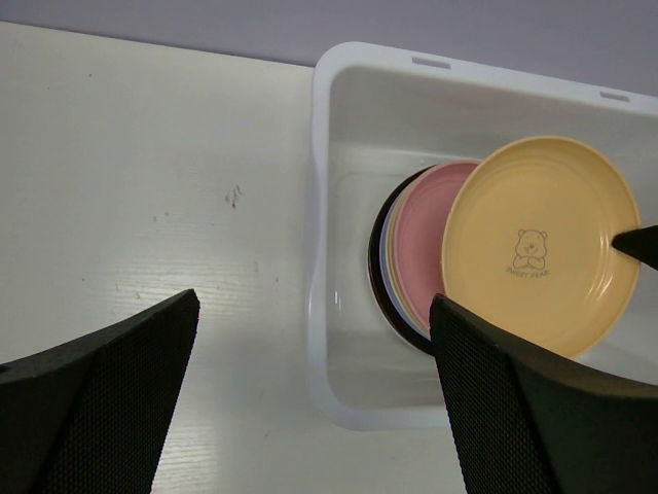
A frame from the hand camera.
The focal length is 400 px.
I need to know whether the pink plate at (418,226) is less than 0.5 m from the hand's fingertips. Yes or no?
Yes.

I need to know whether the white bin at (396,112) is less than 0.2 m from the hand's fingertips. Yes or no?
No.

